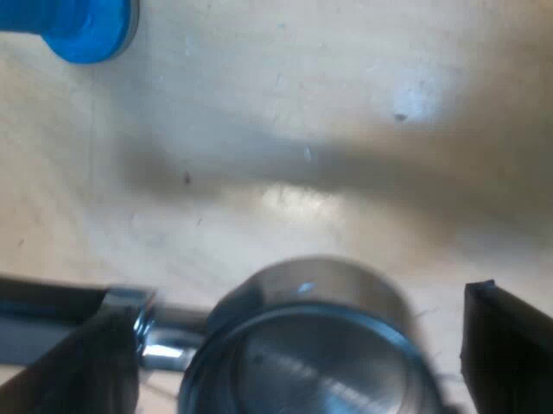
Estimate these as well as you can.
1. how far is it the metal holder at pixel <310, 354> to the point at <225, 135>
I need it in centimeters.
13.9
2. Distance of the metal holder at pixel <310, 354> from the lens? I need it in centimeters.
12.0
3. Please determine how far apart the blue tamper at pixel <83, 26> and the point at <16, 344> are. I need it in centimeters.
14.0
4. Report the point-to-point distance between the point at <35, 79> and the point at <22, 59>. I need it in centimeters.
1.2
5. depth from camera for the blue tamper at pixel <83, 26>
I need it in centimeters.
22.2
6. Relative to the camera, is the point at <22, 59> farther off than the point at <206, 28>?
yep
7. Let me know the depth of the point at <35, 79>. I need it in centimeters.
26.3
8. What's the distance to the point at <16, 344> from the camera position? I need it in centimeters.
14.1
